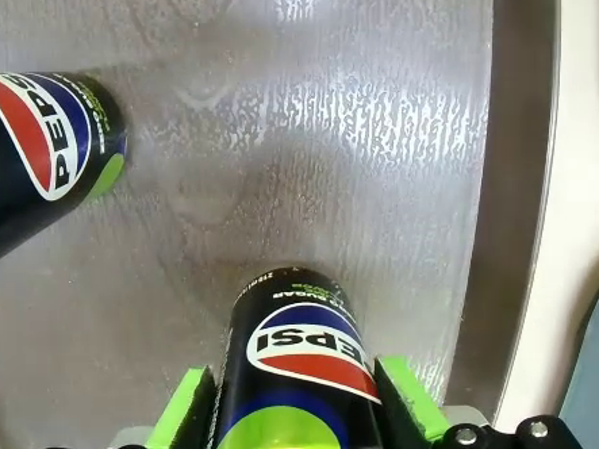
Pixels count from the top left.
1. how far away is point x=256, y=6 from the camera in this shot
It's about 175 mm away.
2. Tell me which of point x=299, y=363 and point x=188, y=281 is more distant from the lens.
Point x=188, y=281 is farther.
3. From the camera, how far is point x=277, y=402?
Its depth is about 116 mm.
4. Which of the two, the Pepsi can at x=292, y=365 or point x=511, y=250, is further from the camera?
Point x=511, y=250, by depth.
